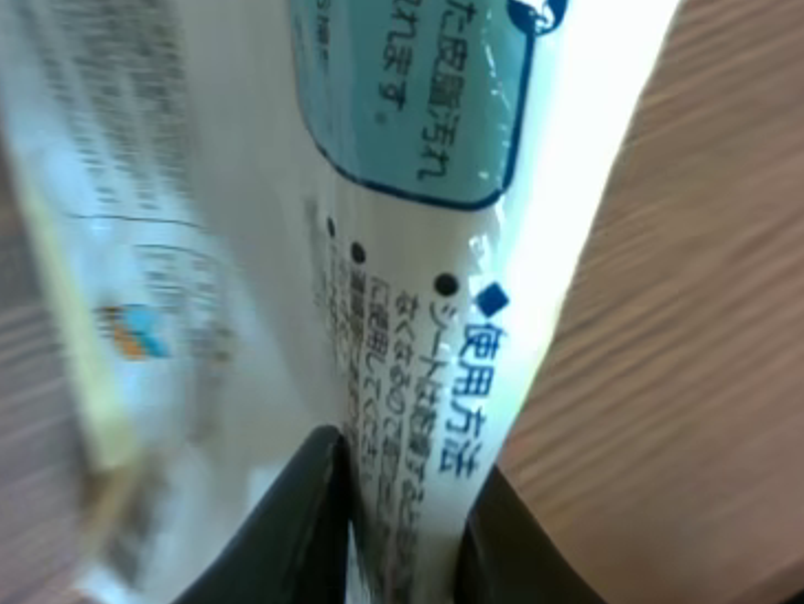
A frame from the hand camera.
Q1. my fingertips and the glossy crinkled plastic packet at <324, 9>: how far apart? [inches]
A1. The glossy crinkled plastic packet at <324, 9> is 2.4 in away.

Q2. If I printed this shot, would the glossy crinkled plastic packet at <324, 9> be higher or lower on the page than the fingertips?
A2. In the shot, the glossy crinkled plastic packet at <324, 9> appears higher than the fingertips.

